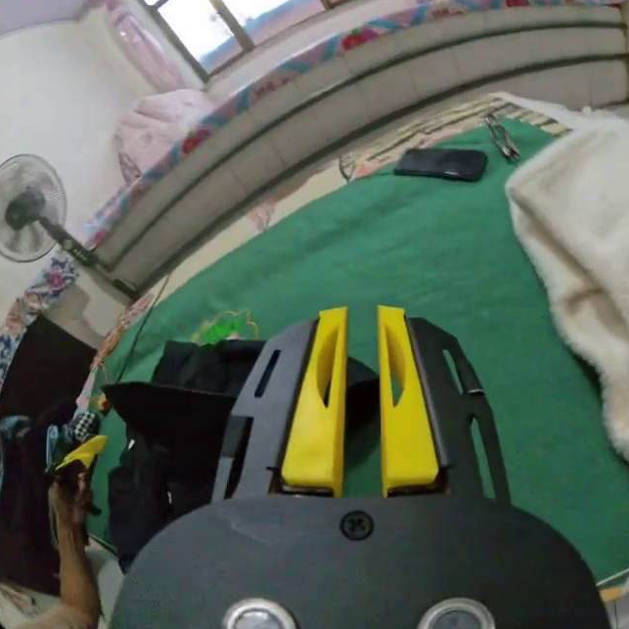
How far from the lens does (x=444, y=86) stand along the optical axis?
34.97 inches

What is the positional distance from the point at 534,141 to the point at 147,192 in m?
1.612

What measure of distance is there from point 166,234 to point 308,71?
1115 mm

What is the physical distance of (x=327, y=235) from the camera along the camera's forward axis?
545 millimetres

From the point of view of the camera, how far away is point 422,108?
0.966m

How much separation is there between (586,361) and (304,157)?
1.319 meters

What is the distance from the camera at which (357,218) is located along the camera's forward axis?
51.9cm

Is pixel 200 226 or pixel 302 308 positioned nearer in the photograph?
pixel 302 308

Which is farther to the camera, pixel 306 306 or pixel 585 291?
pixel 306 306

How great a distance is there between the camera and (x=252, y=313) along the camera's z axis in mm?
552

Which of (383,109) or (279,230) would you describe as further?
(383,109)

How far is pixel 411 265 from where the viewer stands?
1.264ft

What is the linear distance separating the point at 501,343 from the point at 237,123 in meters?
1.301

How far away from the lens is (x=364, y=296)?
1.323 feet

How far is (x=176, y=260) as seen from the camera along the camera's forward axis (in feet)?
5.084

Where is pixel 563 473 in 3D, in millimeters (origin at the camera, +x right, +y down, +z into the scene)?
(218, 149, 152)

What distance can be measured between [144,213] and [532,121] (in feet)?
5.641

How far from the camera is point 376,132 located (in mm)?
1060

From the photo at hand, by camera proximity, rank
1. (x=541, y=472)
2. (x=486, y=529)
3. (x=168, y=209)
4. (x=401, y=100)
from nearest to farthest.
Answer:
1. (x=486, y=529)
2. (x=541, y=472)
3. (x=401, y=100)
4. (x=168, y=209)

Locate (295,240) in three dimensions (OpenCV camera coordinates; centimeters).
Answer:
(-4.4, -16.3, 59.4)

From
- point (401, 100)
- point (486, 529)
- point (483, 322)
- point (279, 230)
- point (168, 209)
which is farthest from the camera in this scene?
point (168, 209)

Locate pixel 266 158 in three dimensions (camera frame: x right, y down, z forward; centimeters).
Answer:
(-25.0, -72.6, 117.9)

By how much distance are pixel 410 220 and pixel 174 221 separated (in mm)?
1387
